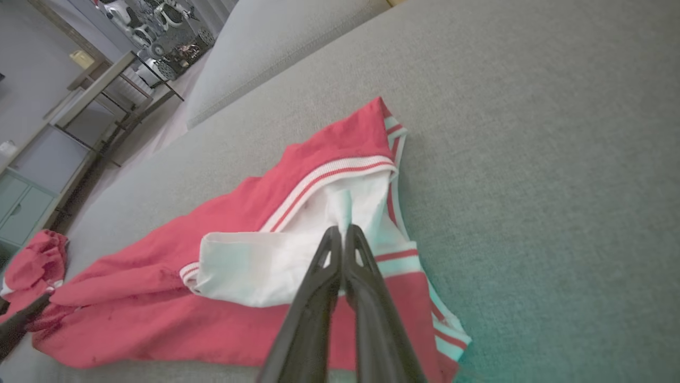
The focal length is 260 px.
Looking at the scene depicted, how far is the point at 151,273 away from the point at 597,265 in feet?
0.916

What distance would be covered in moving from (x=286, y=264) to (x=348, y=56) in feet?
0.856

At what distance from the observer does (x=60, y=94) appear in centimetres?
227.4

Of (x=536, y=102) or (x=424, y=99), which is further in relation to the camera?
(x=424, y=99)

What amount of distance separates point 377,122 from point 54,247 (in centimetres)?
56.3

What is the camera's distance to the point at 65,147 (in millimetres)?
1925

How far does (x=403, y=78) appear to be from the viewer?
8.84 inches

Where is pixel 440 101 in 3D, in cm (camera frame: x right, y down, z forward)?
(7.4, -8.2, 19.2)

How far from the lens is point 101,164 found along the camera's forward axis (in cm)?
227.7

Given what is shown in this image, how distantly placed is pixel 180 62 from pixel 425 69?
3431 millimetres

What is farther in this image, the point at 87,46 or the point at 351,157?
the point at 87,46

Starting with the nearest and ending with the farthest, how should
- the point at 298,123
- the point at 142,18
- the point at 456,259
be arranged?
1. the point at 456,259
2. the point at 298,123
3. the point at 142,18

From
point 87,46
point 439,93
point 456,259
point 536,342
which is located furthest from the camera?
point 87,46

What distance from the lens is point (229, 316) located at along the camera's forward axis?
17.2 cm

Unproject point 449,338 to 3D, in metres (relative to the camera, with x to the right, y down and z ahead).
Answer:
(0.051, 0.058, 0.120)

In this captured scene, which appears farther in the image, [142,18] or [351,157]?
[142,18]

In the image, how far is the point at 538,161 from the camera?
142 millimetres

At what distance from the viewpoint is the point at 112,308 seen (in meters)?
0.230

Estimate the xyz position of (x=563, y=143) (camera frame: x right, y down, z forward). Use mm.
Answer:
(123, -38, 140)

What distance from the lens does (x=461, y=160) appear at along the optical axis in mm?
162

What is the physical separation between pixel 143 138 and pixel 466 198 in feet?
8.522

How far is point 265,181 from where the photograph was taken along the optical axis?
0.639ft

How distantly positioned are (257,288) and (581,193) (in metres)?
0.175
